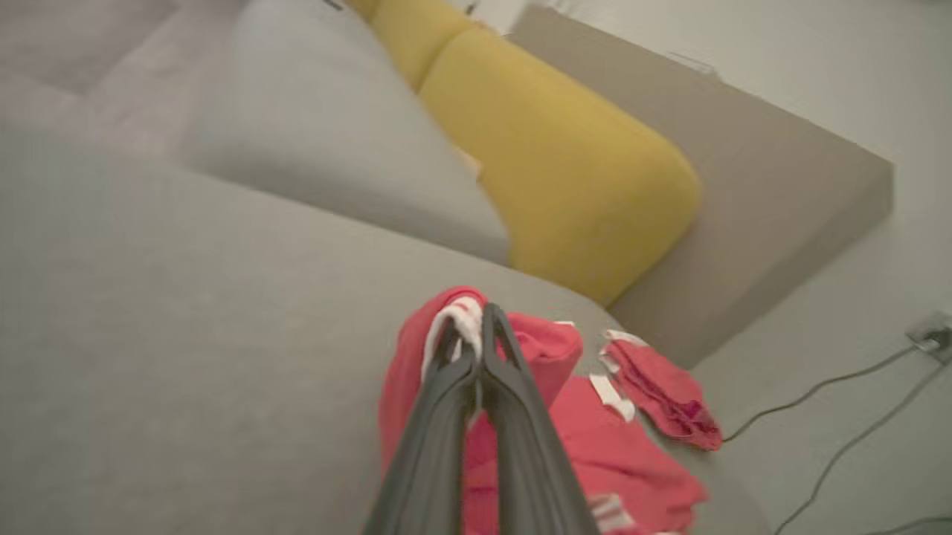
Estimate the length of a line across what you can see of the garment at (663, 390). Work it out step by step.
True size ≈ 20.8 cm
Edge pixels: (606, 331), (719, 447)
Size in the image = √((719 - 606)² + (447 - 331)²) = 162 px
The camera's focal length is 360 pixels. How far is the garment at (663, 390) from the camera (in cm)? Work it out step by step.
Distance from the camera = focal length · true size / size in the image = 360 · 20.8 / 162 = 46.2 cm
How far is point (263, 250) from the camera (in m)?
0.264
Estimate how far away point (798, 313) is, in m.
0.844
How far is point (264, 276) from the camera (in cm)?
24.6
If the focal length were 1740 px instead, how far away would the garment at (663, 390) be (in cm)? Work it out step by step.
Distance from the camera = focal length · true size / size in the image = 1740 · 20.8 / 162 = 223.4 cm
